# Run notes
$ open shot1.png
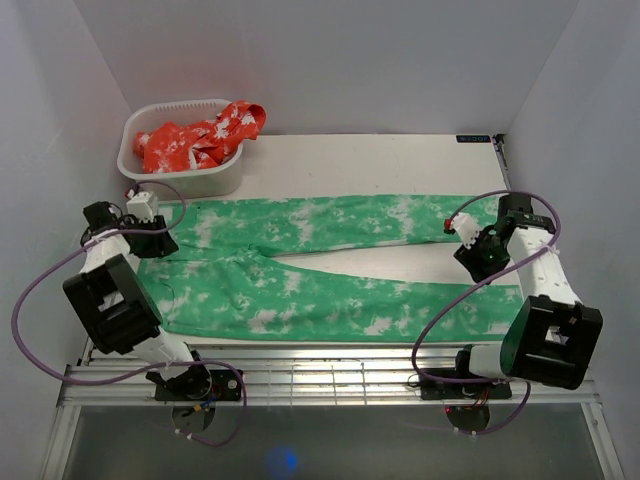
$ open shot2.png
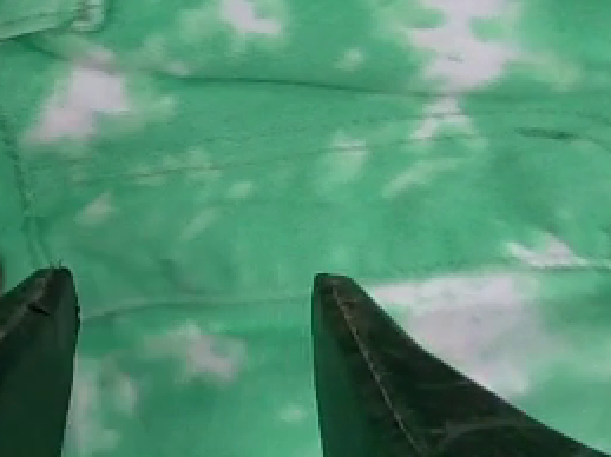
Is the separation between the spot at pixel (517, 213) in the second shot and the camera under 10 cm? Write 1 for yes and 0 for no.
0

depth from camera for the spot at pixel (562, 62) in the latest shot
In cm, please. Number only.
21

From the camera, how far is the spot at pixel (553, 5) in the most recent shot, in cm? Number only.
20

